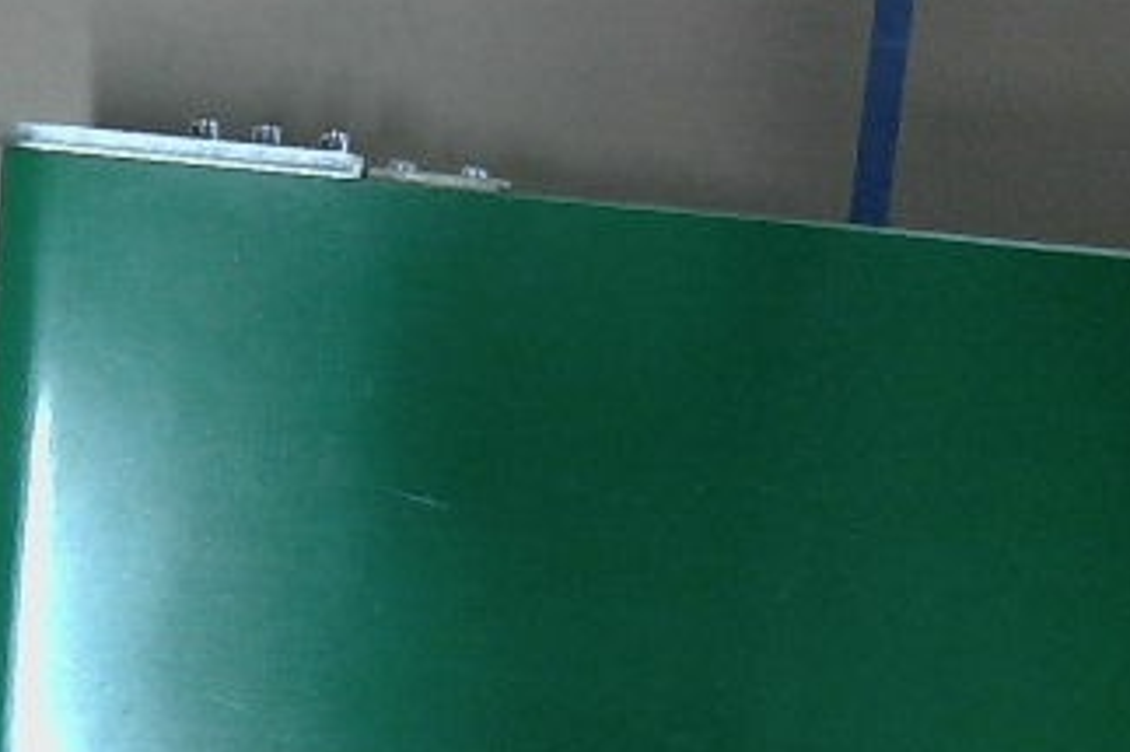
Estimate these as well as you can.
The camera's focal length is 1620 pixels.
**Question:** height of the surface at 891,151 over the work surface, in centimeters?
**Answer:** The surface at 891,151 is 0.0 centimeters above the work surface.

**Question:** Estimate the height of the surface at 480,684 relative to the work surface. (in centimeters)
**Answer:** The surface at 480,684 is 6.8 centimeters above the work surface.

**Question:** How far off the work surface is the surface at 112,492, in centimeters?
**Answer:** Relative to the work surface, the height of the surface at 112,492 is 6.8 centimeters.

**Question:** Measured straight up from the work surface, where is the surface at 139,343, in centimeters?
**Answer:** Relative to the work surface, the height of the surface at 139,343 is 6.8 centimeters.

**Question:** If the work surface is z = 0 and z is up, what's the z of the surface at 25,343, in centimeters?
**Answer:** Relative to the work surface, the height of the surface at 25,343 is 6.9 centimeters.

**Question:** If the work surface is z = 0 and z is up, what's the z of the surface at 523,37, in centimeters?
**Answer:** Relative to the work surface, the height of the surface at 523,37 is 0.0 centimeters.

